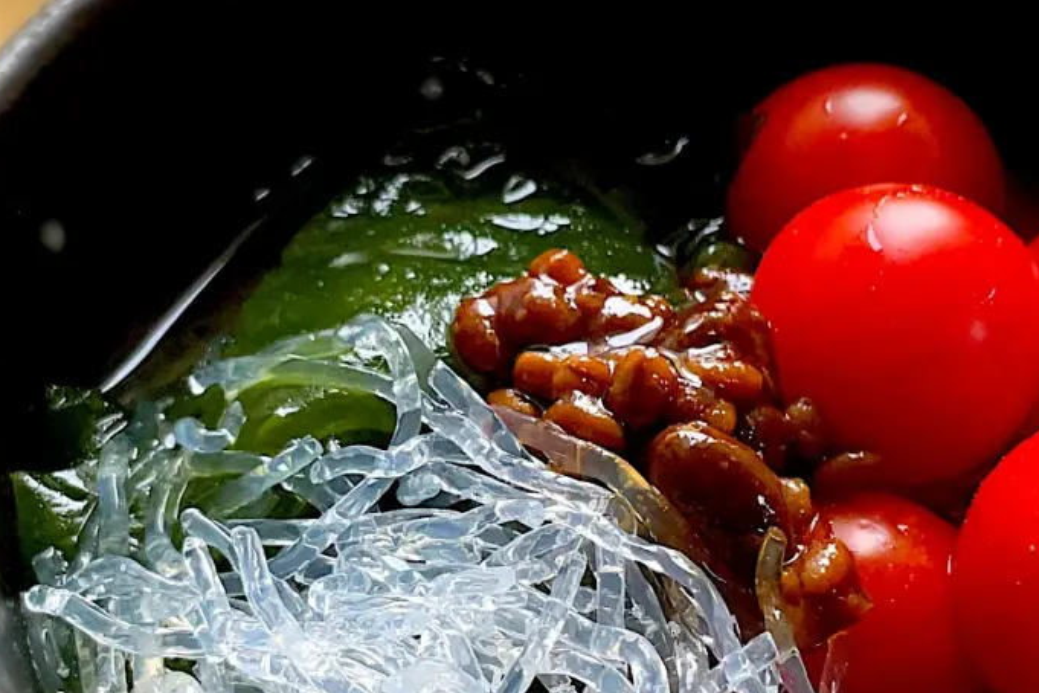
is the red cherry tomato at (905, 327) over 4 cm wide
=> nope
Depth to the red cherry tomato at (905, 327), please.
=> 23.9 cm, roughly.
